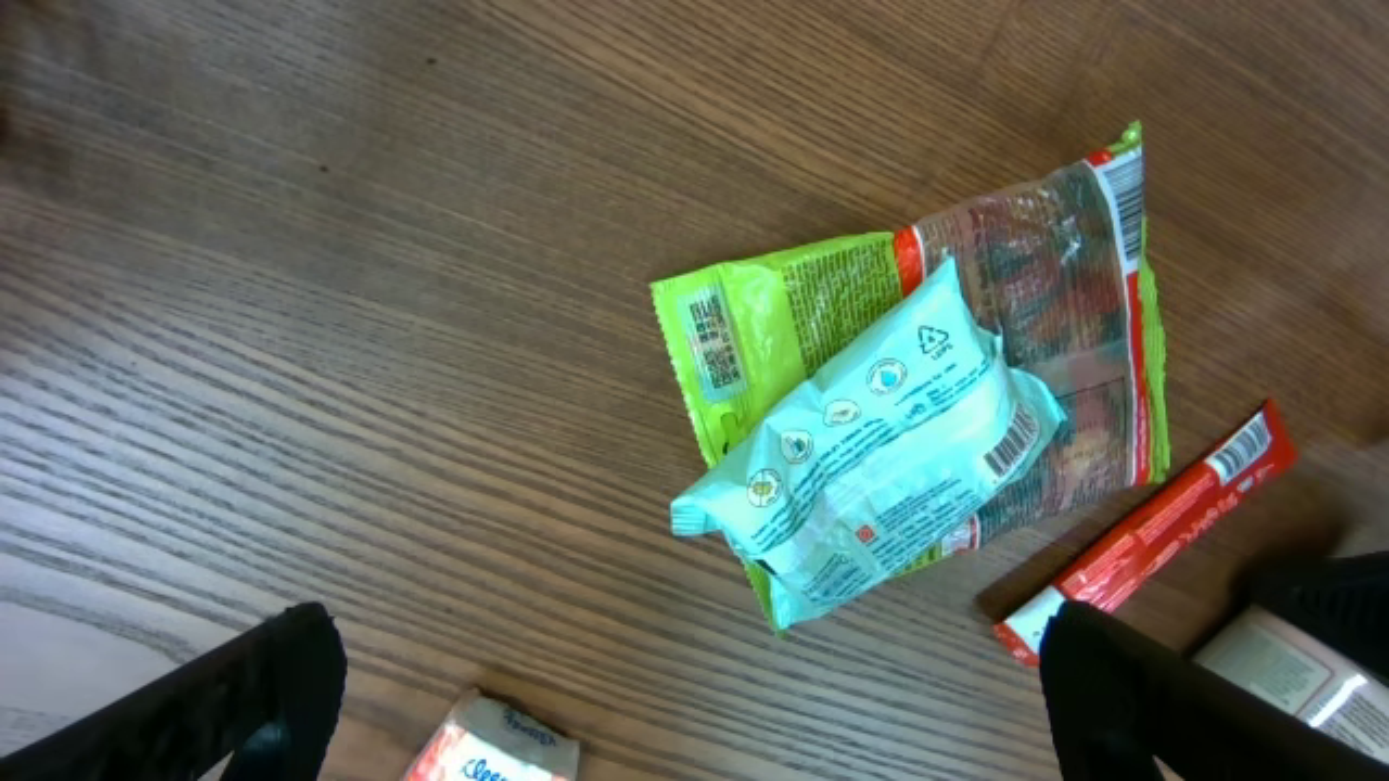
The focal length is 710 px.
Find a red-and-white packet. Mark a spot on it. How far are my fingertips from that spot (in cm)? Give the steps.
Where the fingertips would meet: pixel (690, 641), depth: about 9.5 cm
Red-and-white packet: pixel (1255, 454), depth: about 29.5 cm
Forward = object depth - fingertip depth = 29.5 - 9.5 = 20.0 cm
Right of the fingertips: about 23.7 cm
Down from the fingertips: about -0.8 cm
Straight-line distance = sqrt(forward^2 + right^2 + down^2) = sqrt(20.0^2 + 23.7^2 + (-0.8)^2) = 31.0 cm
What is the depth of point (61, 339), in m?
0.21
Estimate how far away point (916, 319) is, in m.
0.21
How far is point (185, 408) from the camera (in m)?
0.22
